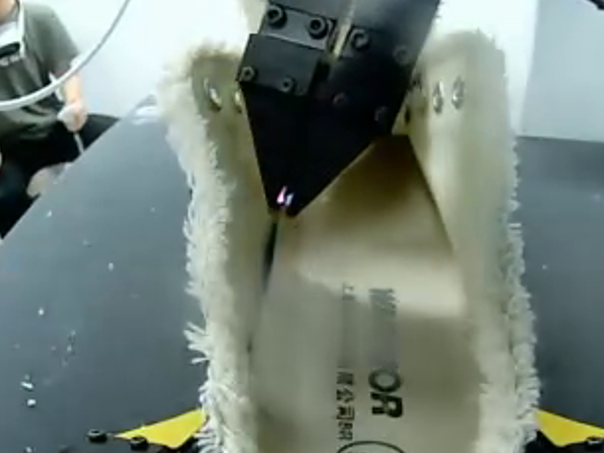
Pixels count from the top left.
How far away does the insole at x=371, y=370 sit from the point where this was shot (centimeters)? Round it.
11 cm
Okay, how far behind pixel x=583, y=271 does pixel x=98, y=68 sit (centimeters)? Round it.
132 cm
depth of pixel x=44, y=273
Use centimeters. Round it.
20 cm
Give an estimate of the distance between the insole at x=371, y=370 and pixel x=260, y=97. Use centimeters. Round it.
8 cm
Estimate the real-world distance between pixel x=86, y=30 and pixel x=98, y=68. Use centimeters. Round it.
17 cm
Distance, pixel x=44, y=273 to pixel x=202, y=271 (centimeters)? Round it.
16 cm
